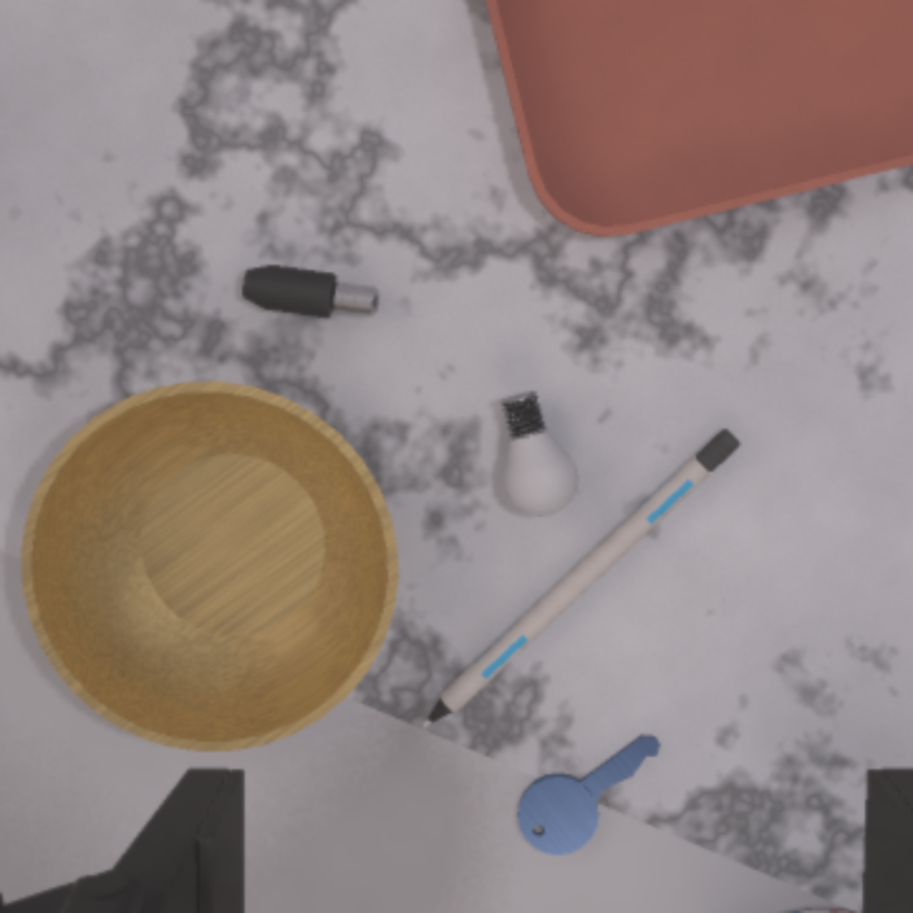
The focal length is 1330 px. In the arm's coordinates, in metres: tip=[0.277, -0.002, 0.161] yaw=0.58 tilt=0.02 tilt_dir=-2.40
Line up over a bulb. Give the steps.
Bulb: at (535, 460)
Spot straight below the gripper: (535, 514)
Offset right in the image: about -0.001 m
Offset up in the image: about 0.017 m
Image right, in the arm's axes = (cos(yaw), sin(yaw)) = (cos(0.58), sin(0.58)) = (0.836, 0.548)
Image up, in the arm's axes = (-sin(yaw), cos(yaw)) = (-0.548, 0.836)
Move = offset right * image right + offset up * image up = -0.001 * (0.836, 0.548) + 0.017 * (-0.548, 0.836) = (-0.010, 0.014) m
Target = tip + move = (0.277, -0.002) + (-0.010, 0.014) = (0.267, 0.012) m
Distance to move = sqrt((-0.010)^2 + 0.014^2) = 0.017 m
Lined up before moving (within 0.02 m)? 0.017 < 0.02, so yes
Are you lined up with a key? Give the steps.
Key: at (576, 800)
Spot straight below the gripper: (535, 514)
Offset right in the image: about 0.014 m
Offset up in the image: about -0.094 m
Image right, in the arm's axes = (cos(yaw), sin(yaw)) = (cos(0.58), sin(0.58)) = (0.836, 0.548)
Image up, in the arm's axes = (-sin(yaw), cos(yaw)) = (-0.548, 0.836)
Move = offset right * image right + offset up * image up = 0.014 * (0.836, 0.548) + (-0.094) * (-0.548, 0.836) = (0.063, -0.071) m
Target = tip + move = (0.277, -0.002) + (0.063, -0.071) = (0.340, -0.073) m
Distance to move = sqrt(0.063^2 + (-0.071)^2) = 0.095 m
Lined up (within 0.02 m)? 0.095 >= 0.02, so no
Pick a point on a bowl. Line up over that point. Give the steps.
Bowl: at (210, 566)
Spot straight below the gripper: (535, 514)
Offset right in the image: about -0.100 m
Offset up in the image: about -0.021 m
Image right, in the arm's axes = (cos(yaw), sin(yaw)) = (cos(0.58), sin(0.58)) = (0.836, 0.548)
Image up, in the arm's axes = (-sin(yaw), cos(yaw)) = (-0.548, 0.836)
Move = offset right * image right + offset up * image up = -0.100 * (0.836, 0.548) + (-0.021) * (-0.548, 0.836) = (-0.072, -0.072) m
Target = tip + move = (0.277, -0.002) + (-0.072, -0.072) = (0.205, -0.074) m
Distance to move = sqrt((-0.072)^2 + (-0.072)^2) = 0.102 m
Lined up before moving (within 0.02 m)? 0.102 >= 0.02, so no
